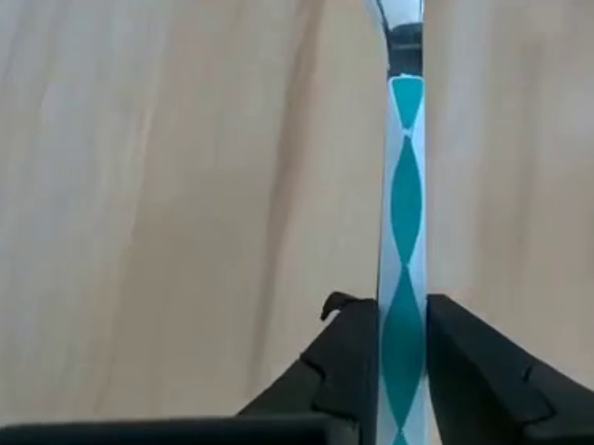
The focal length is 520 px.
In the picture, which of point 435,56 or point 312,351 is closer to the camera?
point 312,351

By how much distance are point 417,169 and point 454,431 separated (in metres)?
0.04

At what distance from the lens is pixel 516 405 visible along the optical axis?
0.06 m

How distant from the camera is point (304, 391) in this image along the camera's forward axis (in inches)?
2.58

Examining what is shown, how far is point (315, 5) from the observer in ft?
0.70

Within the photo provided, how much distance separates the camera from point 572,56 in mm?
253

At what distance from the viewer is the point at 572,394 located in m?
0.06

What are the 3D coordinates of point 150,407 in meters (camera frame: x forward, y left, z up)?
(0.178, 0.048, -0.062)

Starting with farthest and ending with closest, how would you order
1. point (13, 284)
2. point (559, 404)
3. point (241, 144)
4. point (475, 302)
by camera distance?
point (475, 302)
point (241, 144)
point (13, 284)
point (559, 404)

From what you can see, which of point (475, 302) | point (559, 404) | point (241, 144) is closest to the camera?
point (559, 404)

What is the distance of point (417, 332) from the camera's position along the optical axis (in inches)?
3.53

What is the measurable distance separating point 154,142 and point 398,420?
13.7 cm

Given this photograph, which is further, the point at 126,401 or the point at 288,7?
the point at 288,7

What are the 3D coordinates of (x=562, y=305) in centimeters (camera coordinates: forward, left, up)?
(23.4, -12.7, -4.0)

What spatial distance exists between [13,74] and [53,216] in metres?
0.05

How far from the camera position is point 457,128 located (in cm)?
22.7

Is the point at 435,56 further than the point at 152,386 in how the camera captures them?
Yes

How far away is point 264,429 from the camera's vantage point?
36mm

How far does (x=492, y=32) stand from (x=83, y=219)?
196 millimetres

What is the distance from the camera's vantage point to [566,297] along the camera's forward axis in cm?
23.5

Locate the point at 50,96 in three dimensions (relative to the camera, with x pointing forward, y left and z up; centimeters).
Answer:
(18.0, 8.1, 4.2)

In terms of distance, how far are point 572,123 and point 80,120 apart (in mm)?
222

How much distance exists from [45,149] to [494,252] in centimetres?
18.1
